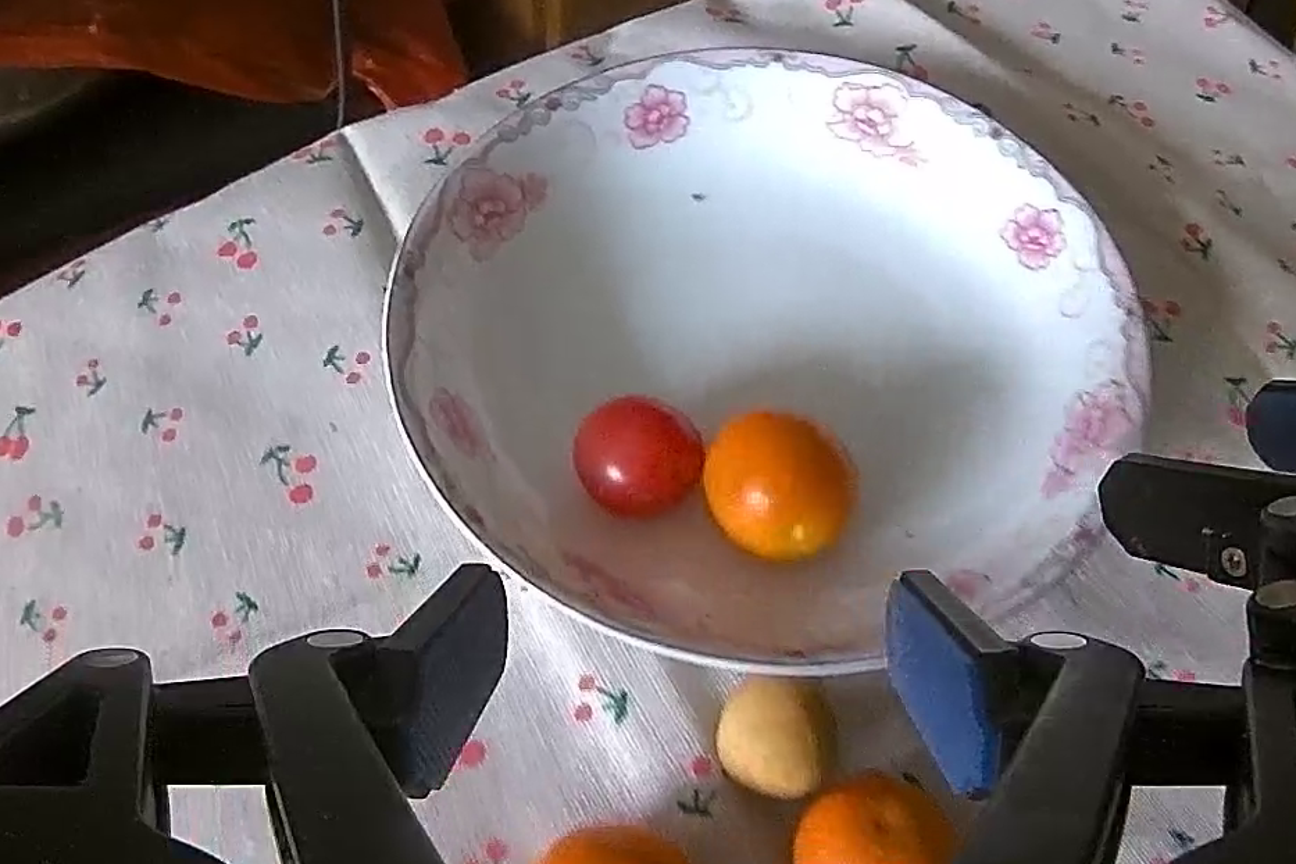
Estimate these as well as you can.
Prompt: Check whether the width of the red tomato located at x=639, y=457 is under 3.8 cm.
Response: yes

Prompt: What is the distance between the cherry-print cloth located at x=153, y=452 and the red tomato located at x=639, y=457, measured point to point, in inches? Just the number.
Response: 5

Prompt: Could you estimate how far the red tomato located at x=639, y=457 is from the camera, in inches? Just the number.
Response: 8

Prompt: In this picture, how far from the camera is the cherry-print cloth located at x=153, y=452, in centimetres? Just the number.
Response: 24

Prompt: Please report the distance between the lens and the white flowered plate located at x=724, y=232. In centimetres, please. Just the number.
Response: 28

